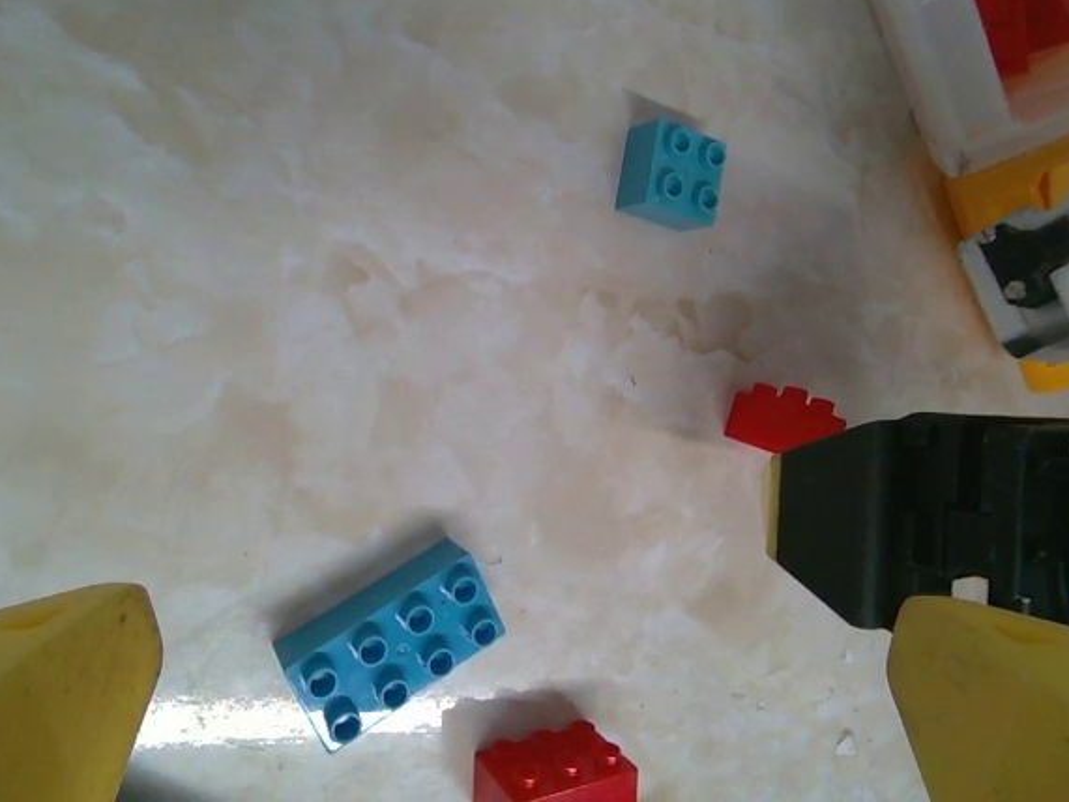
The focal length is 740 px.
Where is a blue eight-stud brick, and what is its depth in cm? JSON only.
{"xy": [392, 643], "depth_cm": 22.1}
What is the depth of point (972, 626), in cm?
8.0
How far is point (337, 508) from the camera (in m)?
0.231
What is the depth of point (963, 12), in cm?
29.3
